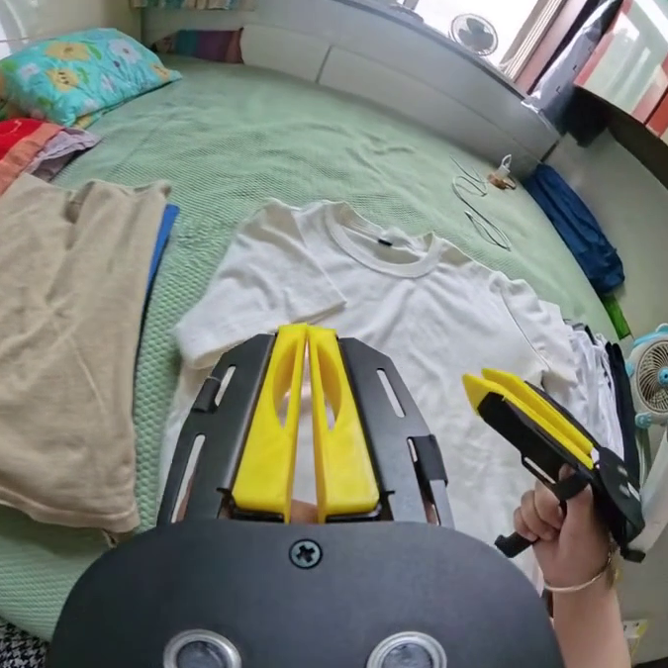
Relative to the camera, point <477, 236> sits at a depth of 72.0 centimetres.
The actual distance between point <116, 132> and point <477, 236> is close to 101.6 centimetres.
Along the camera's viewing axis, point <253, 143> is 57.2 centimetres out.
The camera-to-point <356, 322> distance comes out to 39.1 centimetres.
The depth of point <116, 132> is 45.4 centimetres.
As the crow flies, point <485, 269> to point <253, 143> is 62.1 centimetres.
